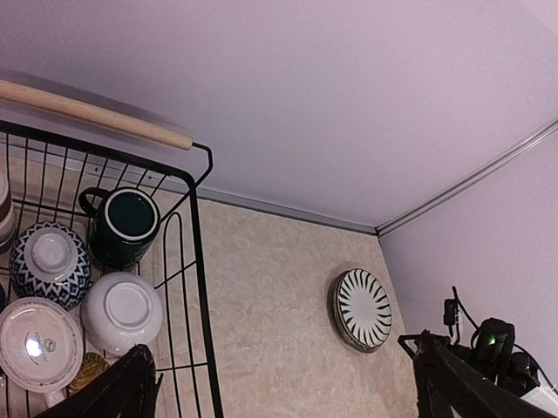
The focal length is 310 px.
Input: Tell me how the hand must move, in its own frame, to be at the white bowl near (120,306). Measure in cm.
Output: Left by 18.6 cm, then down by 15.3 cm, then forward by 17.1 cm
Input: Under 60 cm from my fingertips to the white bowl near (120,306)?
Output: Yes
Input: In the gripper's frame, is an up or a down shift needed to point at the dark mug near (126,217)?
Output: Down
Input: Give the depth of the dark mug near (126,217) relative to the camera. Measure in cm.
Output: Around 33.9 cm
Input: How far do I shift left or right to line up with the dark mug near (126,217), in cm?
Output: Left by 18.4 cm
